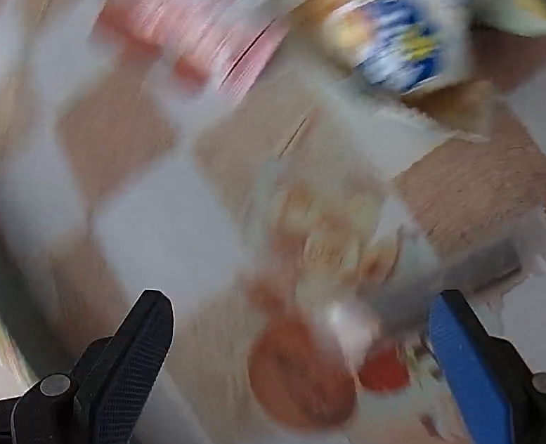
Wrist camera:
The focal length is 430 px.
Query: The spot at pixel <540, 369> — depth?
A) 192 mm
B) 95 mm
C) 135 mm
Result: C) 135 mm
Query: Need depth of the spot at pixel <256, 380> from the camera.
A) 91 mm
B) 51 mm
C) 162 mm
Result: C) 162 mm
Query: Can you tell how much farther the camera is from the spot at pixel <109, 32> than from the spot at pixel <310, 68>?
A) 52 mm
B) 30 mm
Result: B) 30 mm
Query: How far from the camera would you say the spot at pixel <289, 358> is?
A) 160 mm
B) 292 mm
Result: A) 160 mm
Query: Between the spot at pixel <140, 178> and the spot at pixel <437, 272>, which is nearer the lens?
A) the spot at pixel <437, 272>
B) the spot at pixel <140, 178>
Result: A) the spot at pixel <437, 272>
